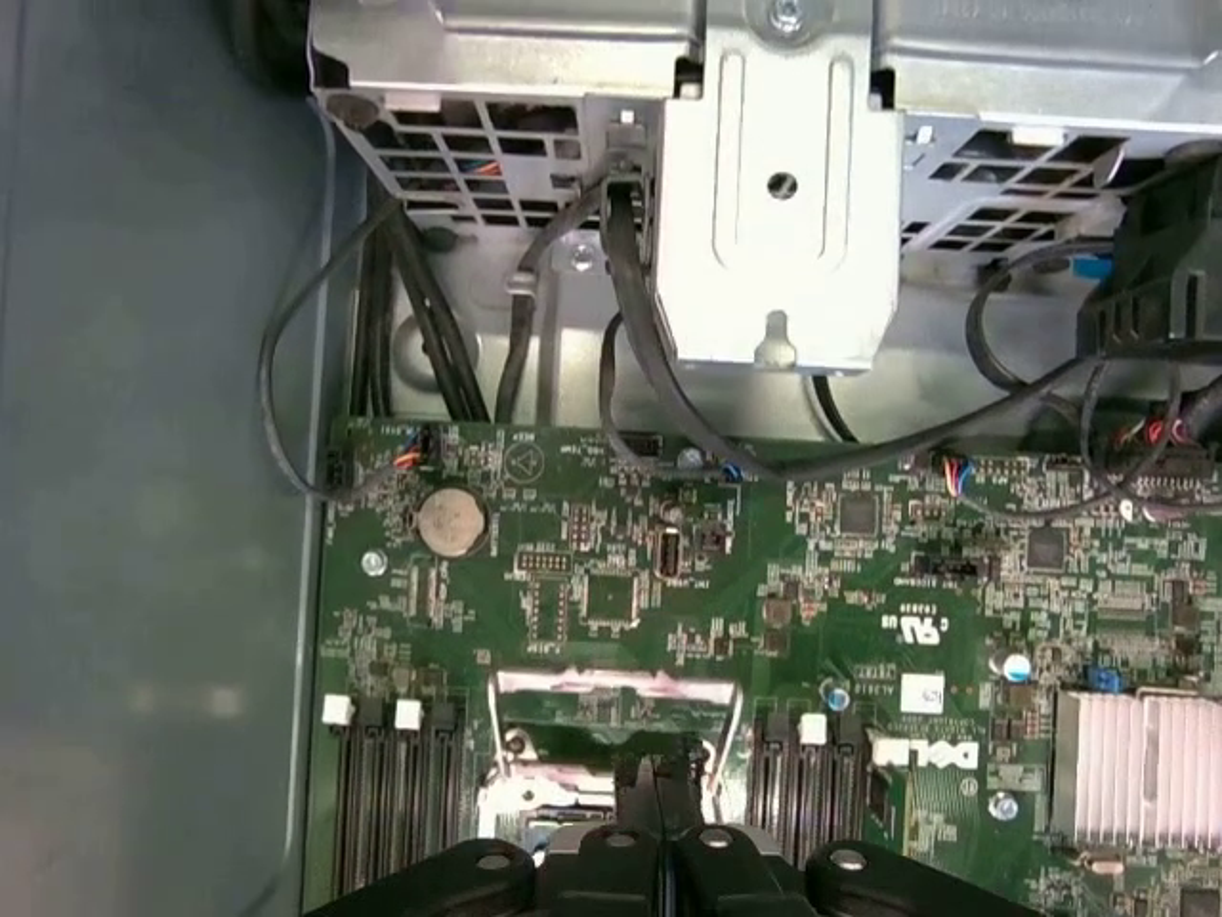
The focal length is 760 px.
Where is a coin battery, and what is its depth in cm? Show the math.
Location: (453, 518)
Opposite edges: (426, 545), (475, 496)
Apparent span = sqrt((475 - 426)^2 + (545 - 496)^2) = 69 px
Actual span: about 2.0 cm
Distance = focal length * actual span / apparent span = 760 * 2.0 / 69 = 22.0 cm
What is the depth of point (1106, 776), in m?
0.218
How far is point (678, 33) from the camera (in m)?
0.151
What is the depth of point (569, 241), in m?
0.242
